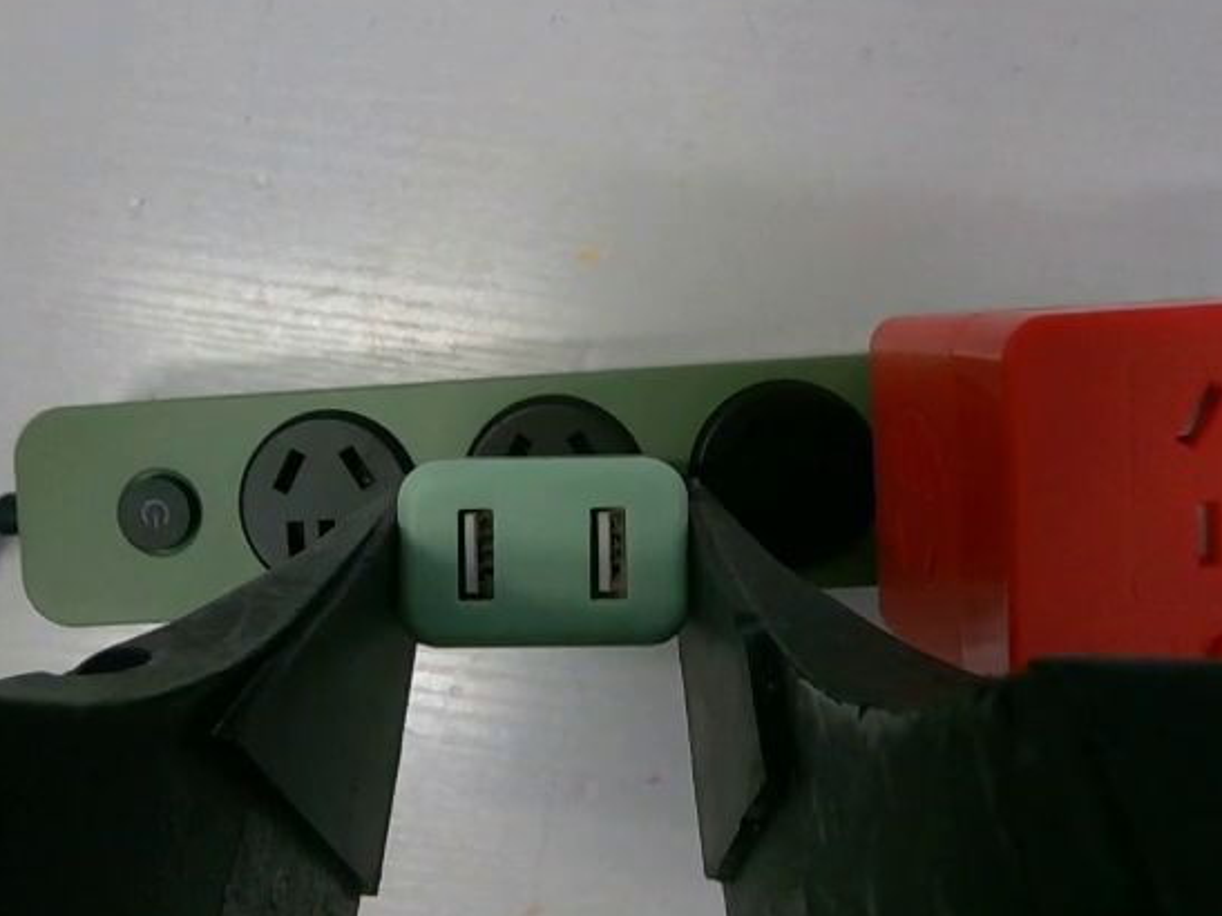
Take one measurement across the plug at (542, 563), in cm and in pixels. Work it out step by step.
Actual span ≈ 2.6 cm
Edge pixels: (542, 459), (542, 644)
Span in pixels = 644 − 459 = 185 px
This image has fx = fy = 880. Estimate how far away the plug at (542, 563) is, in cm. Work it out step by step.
Distance = focal length × actual span / span in pixels = 880 × 2.6 / 185 = 12.4 cm
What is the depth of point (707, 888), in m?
0.20
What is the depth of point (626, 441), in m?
0.17
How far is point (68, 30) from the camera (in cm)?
20.4
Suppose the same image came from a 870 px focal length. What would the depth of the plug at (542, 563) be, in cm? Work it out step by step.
Distance = focal length × actual span / span in pixels = 870 × 2.6 / 185 = 12.2 cm
